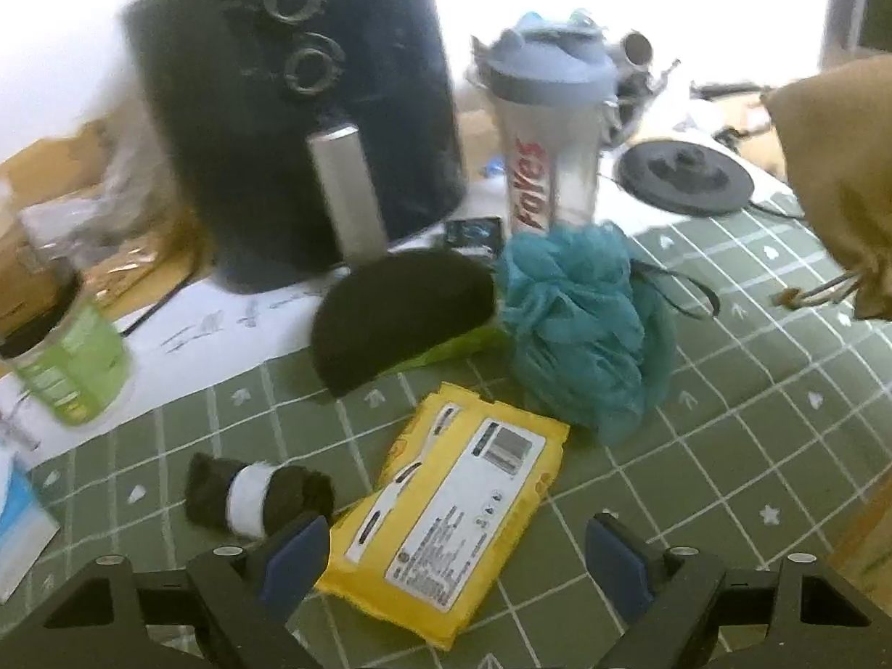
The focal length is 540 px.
### Pick the nearer of the shaker bottle and the teal bath pouf.
the teal bath pouf

### Find the distance between the green tub and the camera.
approx. 12.8 in

### Depth check: which is nearer the camera, the yellow wipes pack or the black air fryer?
the yellow wipes pack

### What distance is there between the yellow wipes pack at [455, 517] and the green underside at [462, 345]?
approx. 5.3 in

### Along the viewing direction, how far away is the green checked tablecloth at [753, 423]?
approx. 12.4 in

